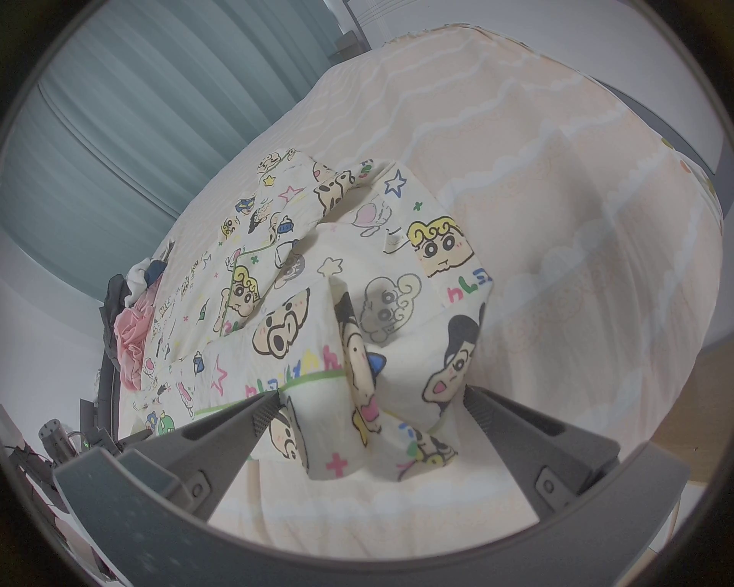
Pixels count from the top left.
1. Seen from the camera, which is farther off, the spot at pixel x=231, y=154 or the spot at pixel x=281, y=429?
the spot at pixel x=231, y=154
2. What is the depth value of the spot at pixel x=272, y=178?
28.4 centimeters
3. Tell me whether the spot at pixel x=239, y=333 is closer to the camera than the spot at pixel x=513, y=435.
no
4. Checking: how far is the spot at pixel x=436, y=184 from my camera right now?
12.6 centimeters
